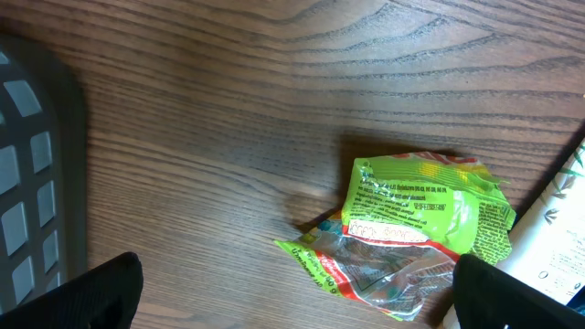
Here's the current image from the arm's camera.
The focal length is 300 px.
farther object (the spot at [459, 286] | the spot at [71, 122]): spot at [71, 122]
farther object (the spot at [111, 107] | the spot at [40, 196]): spot at [111, 107]
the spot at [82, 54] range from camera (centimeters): 19.1
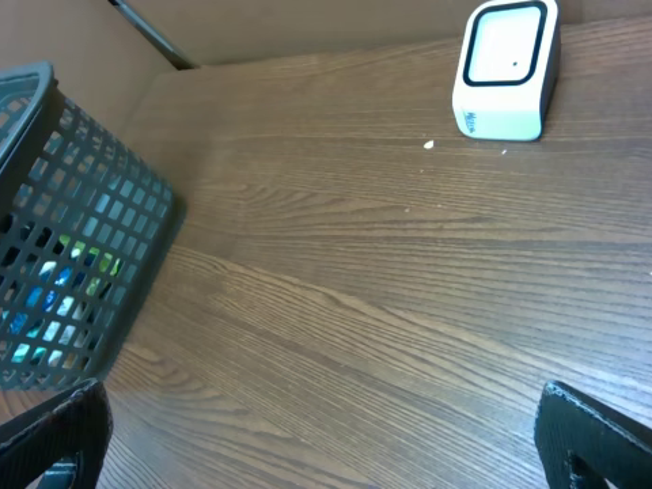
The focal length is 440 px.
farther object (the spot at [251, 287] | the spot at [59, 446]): spot at [251, 287]
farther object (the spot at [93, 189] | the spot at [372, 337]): spot at [93, 189]
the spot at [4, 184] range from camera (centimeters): 49.4
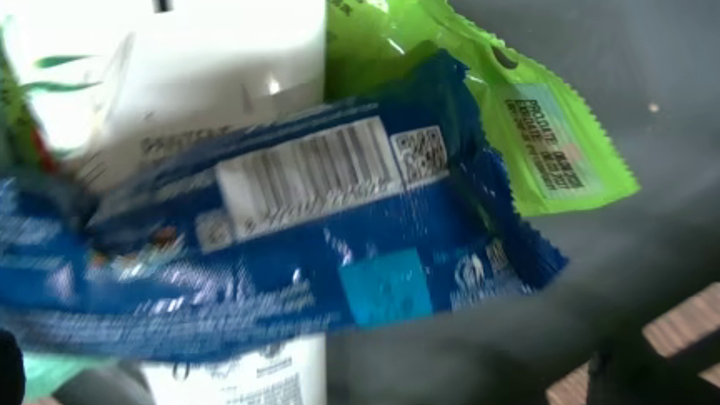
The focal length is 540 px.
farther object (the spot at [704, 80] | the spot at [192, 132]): spot at [704, 80]
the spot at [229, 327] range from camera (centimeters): 12.0
